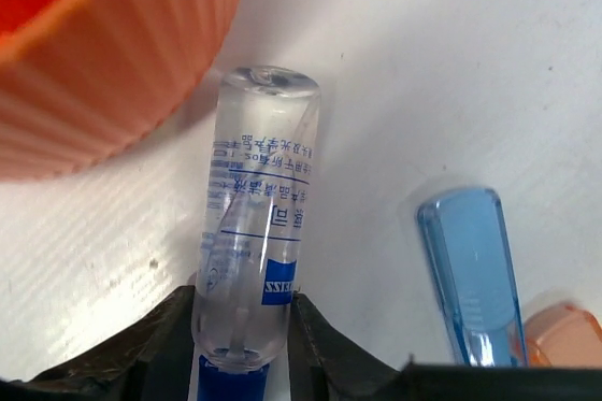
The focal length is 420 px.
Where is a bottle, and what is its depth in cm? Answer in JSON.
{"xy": [269, 105], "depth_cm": 12.1}
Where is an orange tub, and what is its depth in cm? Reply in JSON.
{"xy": [37, 84], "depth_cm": 6.5}
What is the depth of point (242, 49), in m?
0.15
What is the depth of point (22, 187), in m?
0.15
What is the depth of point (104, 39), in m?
0.07
